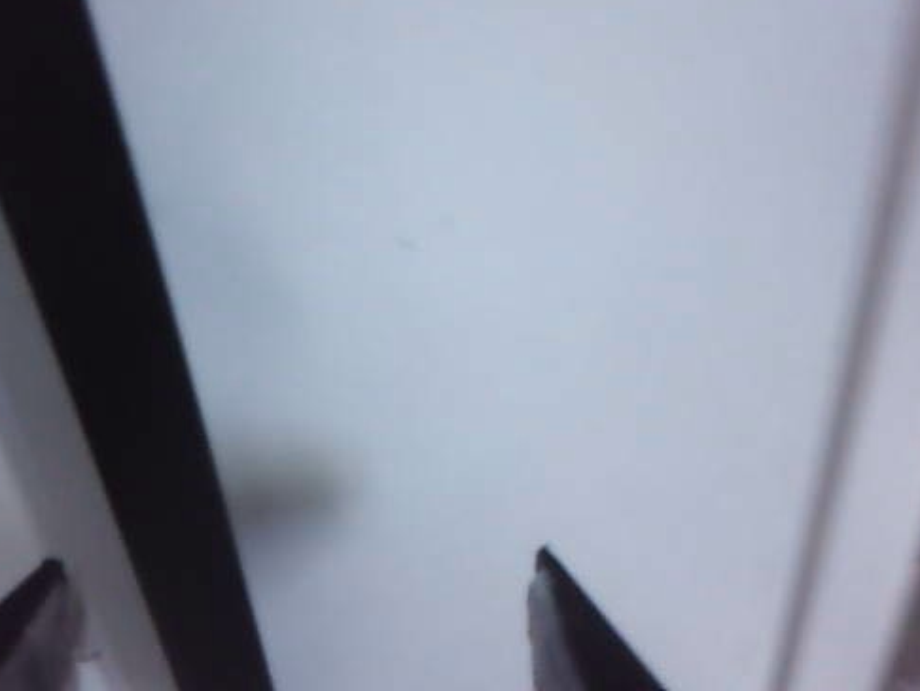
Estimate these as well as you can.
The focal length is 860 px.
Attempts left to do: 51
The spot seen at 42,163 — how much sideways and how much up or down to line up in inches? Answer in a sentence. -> For the TCP to aim directly at the spot seen at 42,163, the required in-plane correction is 1.2 inches to the left and 1.5 inches up.
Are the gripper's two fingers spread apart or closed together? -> spread apart
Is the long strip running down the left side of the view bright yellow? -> No, the long strip on the left is black.
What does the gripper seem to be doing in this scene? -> approaching a pale, flat panel
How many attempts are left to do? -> 51 attempts
